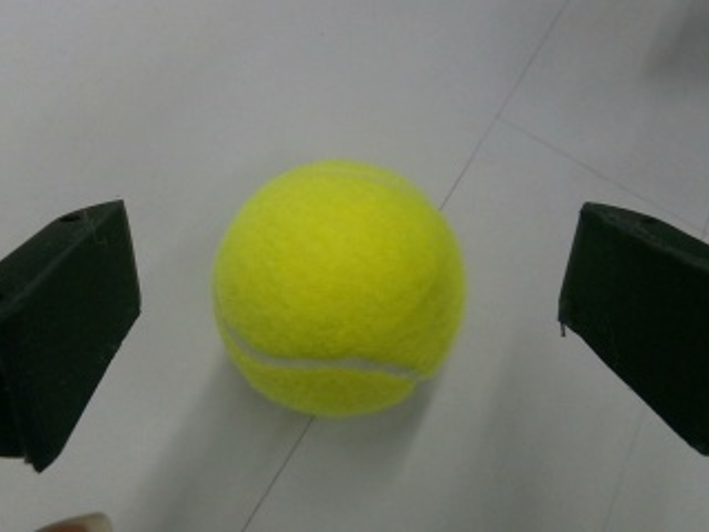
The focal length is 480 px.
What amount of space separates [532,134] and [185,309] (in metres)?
0.155

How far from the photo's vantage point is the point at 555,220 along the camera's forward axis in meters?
0.191

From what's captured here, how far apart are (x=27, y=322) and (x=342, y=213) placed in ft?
0.205

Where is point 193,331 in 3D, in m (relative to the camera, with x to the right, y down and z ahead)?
(-0.052, 0.021, 0.151)

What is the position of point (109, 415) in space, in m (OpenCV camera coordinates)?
(-0.073, 0.045, 0.138)

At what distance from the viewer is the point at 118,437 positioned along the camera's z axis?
0.136 m

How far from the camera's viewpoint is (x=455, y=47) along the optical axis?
0.218 metres

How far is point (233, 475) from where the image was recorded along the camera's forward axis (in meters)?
0.137

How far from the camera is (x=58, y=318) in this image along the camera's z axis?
0.067 metres

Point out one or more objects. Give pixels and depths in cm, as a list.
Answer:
- tennis ball (340,287): 9.9 cm

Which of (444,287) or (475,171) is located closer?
(444,287)

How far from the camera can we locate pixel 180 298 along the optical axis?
15.5 cm

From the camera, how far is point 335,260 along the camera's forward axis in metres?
0.100

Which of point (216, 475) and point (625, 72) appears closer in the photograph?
point (216, 475)

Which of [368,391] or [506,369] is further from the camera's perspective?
[506,369]

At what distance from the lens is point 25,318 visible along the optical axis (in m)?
0.061

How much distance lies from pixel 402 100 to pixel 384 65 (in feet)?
0.065

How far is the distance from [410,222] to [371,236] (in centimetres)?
1.2
